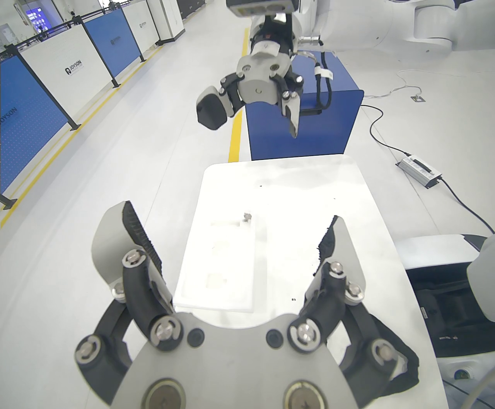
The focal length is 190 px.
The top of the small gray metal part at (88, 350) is four hundred fifty millimetres above the tabletop.
